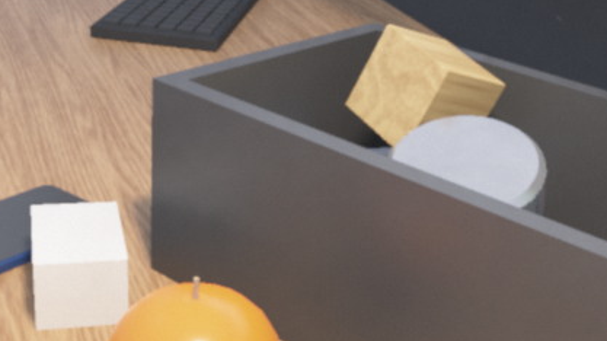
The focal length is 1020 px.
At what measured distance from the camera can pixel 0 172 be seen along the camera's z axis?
723mm

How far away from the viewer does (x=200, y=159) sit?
0.56 meters

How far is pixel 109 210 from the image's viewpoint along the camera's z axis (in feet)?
1.94

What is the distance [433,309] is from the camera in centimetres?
47.3

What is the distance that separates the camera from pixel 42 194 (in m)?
0.68

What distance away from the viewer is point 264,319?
1.486ft

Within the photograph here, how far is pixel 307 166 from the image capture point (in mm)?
503

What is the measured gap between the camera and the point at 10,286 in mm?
584
